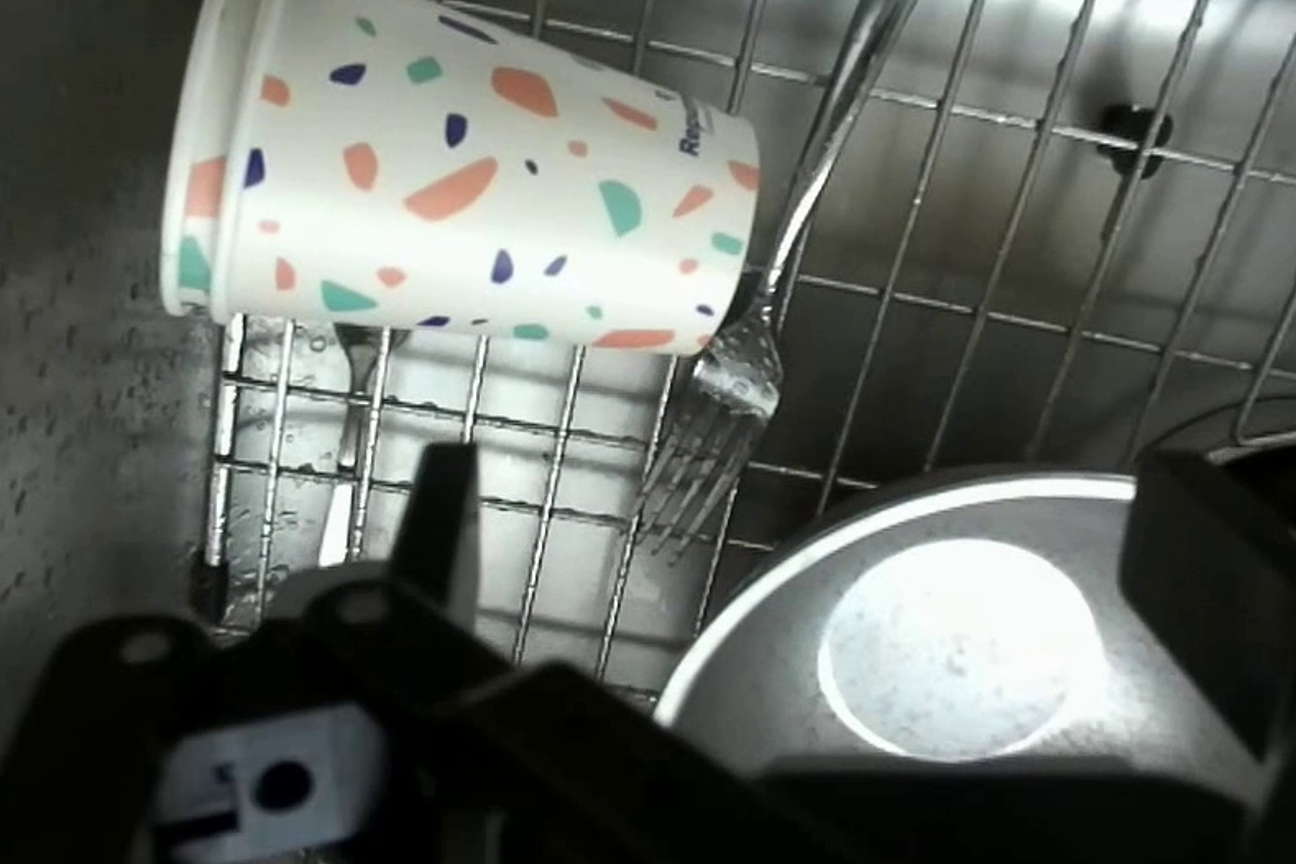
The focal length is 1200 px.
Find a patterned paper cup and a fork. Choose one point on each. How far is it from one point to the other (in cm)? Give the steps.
Patterned paper cup: at (488, 193), depth: about 24.7 cm
Fork: at (736, 376), depth: about 34.1 cm
Offset in the image plane: about 7.5 cm
Depth offset = 34.1 - 24.7 = 9.4 cm
Straight-line distance = sqrt(offset in the image plane^2 + depth offset^2) = sqrt(7.5^2 + 9.4^2) = 12.0 cm
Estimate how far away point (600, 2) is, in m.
0.314
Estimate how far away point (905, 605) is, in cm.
36.6
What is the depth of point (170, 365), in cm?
33.4
